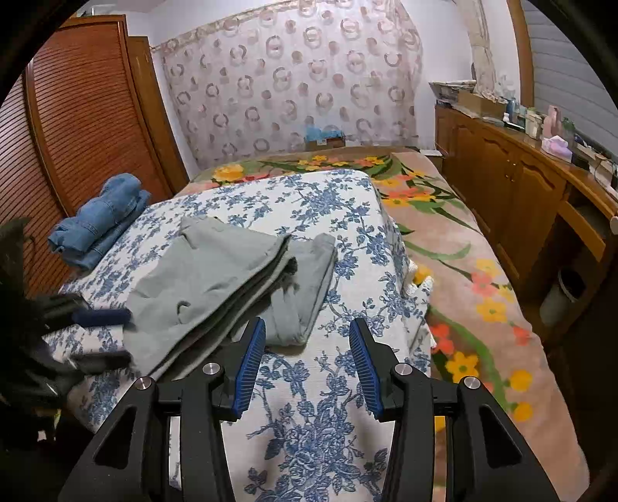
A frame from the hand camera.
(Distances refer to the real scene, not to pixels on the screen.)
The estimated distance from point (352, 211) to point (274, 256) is 5.8 inches.
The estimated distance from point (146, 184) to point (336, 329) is 54.8 inches.
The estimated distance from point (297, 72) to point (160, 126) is 48.0 inches.
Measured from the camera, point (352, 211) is 12.3 inches away.
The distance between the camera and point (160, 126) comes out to 60.5 inches.
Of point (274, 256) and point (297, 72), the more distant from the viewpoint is point (297, 72).
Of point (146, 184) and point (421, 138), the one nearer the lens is point (146, 184).
